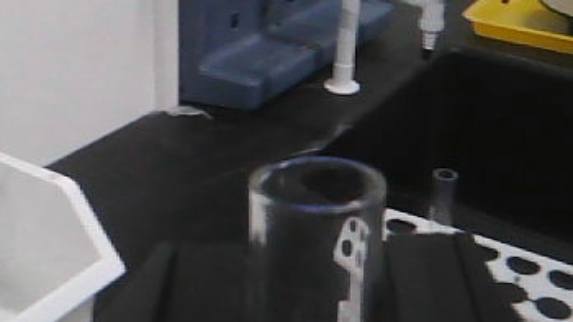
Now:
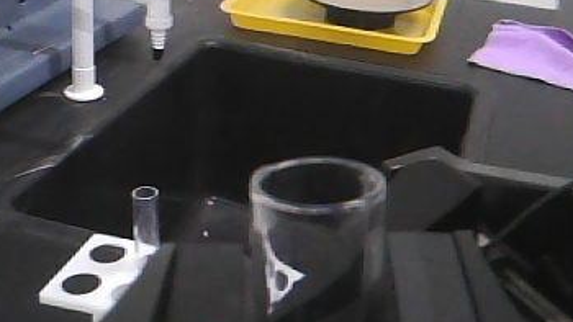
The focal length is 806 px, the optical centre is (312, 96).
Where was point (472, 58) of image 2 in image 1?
out of view
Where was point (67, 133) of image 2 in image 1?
[330, 121]
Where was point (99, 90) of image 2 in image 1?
[355, 86]
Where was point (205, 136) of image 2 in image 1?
[441, 138]
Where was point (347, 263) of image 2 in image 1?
moved
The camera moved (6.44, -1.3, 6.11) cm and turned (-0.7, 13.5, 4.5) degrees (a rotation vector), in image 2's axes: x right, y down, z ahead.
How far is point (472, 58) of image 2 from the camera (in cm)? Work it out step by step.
In image 1: out of view, so can't triangulate
Depth ≈ 118.8 cm
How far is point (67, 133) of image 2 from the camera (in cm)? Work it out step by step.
In image 1: (330, 121)
Lens distortion: small
Without the rotation = (330, 121) rotated by (0.7, -13.5, -4.5) degrees = (139, 118)
Disparity in x = 139 - 67 = 72 px
Pixels from centre = 139 - 312 = -173 px
Depth = (focal length · move right - pixels from centre · move ahead) / disparity = (806 · 6.44 - (-173) · 6.11) / 72 = (5190.64 - (-1057.03)) / 72 = 6247.67 / 72 = 86.8 cm
